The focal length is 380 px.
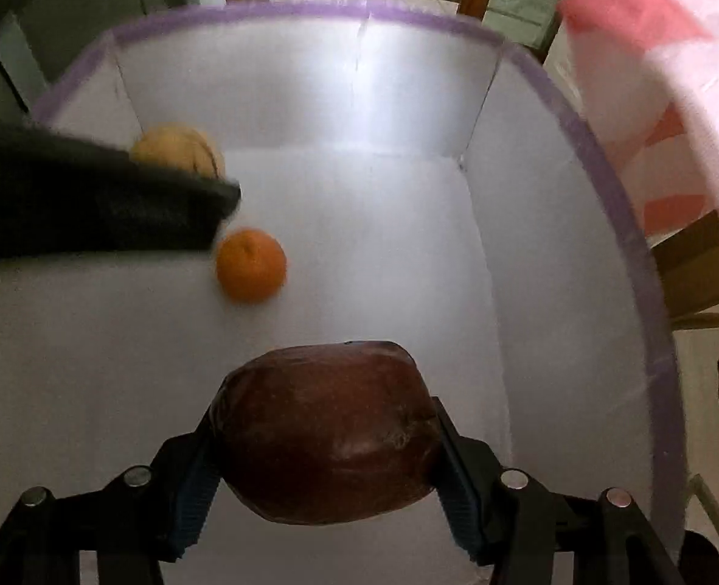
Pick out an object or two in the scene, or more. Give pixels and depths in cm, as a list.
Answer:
- round yellow dark-streaked fruit (178, 150): 12.0 cm

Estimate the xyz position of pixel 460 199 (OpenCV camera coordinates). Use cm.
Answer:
(6.9, -6.3, 24.4)

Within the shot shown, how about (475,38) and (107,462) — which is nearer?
(107,462)

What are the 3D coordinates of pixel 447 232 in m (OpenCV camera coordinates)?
(0.056, -0.038, 0.231)

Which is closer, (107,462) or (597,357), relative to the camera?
(597,357)

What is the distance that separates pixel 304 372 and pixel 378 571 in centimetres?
13.7

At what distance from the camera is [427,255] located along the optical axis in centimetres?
22.2

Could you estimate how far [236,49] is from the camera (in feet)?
0.581

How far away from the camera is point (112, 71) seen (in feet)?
0.504

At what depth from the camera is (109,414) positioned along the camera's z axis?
16.2 centimetres

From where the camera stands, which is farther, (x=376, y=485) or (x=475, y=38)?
(x=475, y=38)

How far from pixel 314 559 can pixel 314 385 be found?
5.00 inches

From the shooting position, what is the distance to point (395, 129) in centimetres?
23.9

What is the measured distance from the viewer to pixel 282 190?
0.230 meters

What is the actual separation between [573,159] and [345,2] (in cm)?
14.4

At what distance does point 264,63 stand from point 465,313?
0.190m

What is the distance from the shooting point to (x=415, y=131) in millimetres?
240

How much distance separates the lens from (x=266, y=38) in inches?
6.86
